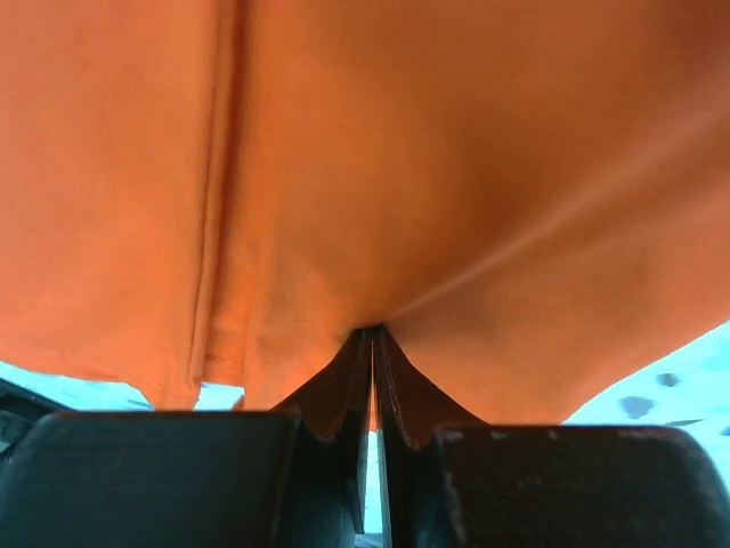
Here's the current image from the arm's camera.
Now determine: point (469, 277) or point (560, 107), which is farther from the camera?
Point (469, 277)
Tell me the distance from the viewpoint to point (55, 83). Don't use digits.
Four inches
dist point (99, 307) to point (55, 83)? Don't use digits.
Three inches
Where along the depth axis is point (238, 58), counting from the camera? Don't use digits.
Three inches
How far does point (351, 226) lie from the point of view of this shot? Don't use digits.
Four inches
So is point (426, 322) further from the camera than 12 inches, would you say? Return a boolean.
False
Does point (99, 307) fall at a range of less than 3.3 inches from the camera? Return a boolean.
False
